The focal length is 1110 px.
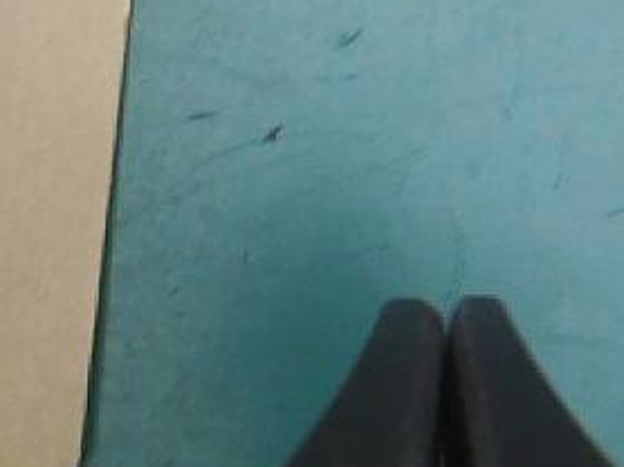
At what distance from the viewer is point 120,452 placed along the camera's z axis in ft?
0.939

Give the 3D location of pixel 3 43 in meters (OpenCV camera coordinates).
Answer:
(-0.077, -0.048, 0.285)

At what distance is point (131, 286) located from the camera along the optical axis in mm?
286

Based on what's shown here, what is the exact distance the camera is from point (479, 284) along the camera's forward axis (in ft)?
0.936

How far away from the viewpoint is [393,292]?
0.937 feet

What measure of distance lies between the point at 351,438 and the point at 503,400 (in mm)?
14

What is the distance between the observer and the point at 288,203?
0.937 feet

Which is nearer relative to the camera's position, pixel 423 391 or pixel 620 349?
pixel 423 391

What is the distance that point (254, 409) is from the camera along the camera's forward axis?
0.937 ft

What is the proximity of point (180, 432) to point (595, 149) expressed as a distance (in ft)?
0.414

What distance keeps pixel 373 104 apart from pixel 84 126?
0.073m

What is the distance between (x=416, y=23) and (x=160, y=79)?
0.067 meters

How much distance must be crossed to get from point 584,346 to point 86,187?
5.20 inches

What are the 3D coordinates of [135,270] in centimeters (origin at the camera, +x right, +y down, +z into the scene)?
(-4.3, 0.9, 28.6)

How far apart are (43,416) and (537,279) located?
0.125 meters

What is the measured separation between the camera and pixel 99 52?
285 millimetres

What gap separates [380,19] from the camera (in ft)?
0.937

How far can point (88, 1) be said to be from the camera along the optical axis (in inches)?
11.23

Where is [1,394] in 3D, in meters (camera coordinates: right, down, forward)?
(-0.074, 0.037, 0.284)

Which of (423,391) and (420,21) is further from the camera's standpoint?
(420,21)

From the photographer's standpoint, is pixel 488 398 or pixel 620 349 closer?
pixel 488 398
